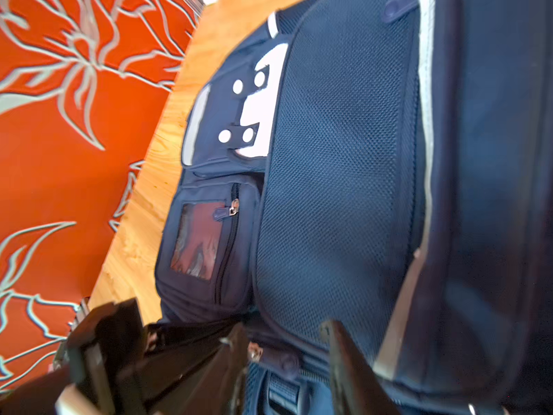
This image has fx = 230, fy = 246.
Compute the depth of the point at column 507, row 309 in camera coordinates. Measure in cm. I'd say 9.3 cm.
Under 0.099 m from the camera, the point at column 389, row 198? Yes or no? No.
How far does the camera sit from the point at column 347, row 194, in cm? Roughly 14.8 cm from the viewpoint.
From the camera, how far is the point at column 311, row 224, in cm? I'd estimate 15.9 cm.
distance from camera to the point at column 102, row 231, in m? I'd say 0.582 m.
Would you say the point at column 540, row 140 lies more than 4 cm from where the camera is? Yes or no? Yes.
